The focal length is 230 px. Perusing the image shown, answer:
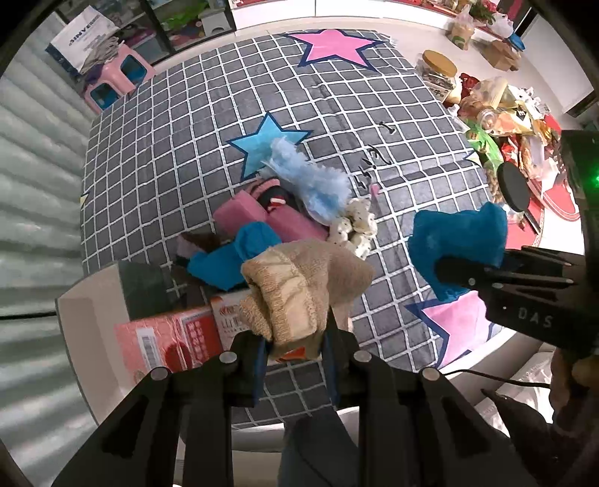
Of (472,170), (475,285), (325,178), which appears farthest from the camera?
(472,170)

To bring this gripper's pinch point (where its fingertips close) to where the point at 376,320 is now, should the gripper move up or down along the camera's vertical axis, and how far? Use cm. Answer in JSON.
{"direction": "down", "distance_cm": 5.6}

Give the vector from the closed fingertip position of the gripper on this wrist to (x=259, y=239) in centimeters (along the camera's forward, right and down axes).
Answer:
(9.0, -3.4, -4.9)

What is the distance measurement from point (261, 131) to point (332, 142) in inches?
4.57

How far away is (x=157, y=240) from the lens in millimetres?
318

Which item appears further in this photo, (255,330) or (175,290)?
(175,290)

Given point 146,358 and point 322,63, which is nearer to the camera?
point 146,358

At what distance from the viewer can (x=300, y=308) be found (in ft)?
0.306

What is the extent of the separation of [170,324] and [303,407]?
9.02 inches

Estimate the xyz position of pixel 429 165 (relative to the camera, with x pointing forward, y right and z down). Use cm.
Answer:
(31.2, 22.4, -14.8)

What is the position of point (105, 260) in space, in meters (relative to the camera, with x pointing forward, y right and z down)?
(0.319, -0.350, 0.011)

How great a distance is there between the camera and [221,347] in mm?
241

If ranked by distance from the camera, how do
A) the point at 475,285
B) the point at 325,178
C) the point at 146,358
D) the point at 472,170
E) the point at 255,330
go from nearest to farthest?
1. the point at 255,330
2. the point at 475,285
3. the point at 146,358
4. the point at 325,178
5. the point at 472,170

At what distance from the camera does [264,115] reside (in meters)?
0.333

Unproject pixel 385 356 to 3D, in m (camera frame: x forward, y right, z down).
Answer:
(0.283, 0.128, 0.143)

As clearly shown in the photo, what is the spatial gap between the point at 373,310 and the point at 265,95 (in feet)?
1.299

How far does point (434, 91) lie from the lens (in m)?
0.439

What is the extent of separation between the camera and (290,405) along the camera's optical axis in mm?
278

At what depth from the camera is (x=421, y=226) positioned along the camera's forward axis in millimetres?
153

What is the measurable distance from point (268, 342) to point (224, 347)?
0.587 feet

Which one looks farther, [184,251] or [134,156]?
[134,156]

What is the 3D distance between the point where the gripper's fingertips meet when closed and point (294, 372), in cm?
19.9

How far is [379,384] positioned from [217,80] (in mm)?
520

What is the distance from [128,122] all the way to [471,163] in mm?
712

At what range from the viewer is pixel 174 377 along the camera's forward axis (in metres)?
0.069

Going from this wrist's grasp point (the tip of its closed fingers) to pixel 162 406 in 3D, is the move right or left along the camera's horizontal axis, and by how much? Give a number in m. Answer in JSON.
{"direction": "left", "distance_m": 0.041}

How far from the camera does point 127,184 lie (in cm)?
33.2
